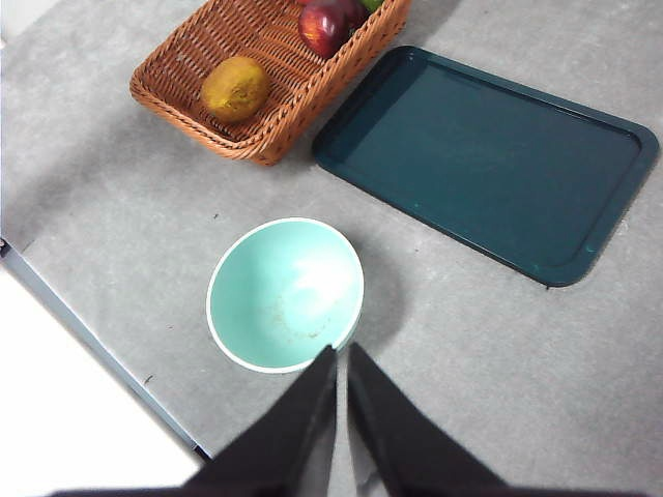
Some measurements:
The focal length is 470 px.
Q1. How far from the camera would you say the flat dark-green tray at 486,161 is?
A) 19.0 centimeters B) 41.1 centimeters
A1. B) 41.1 centimeters

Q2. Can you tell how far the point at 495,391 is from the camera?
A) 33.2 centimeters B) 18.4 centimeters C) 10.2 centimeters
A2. A) 33.2 centimeters

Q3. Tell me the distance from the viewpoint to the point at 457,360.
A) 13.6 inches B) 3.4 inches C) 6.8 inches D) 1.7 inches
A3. A) 13.6 inches

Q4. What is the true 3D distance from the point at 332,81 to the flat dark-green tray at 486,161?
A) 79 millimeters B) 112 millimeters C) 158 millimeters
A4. C) 158 millimeters

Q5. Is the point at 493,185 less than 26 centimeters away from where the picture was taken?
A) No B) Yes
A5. A) No

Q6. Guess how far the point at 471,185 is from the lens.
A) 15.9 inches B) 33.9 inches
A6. A) 15.9 inches

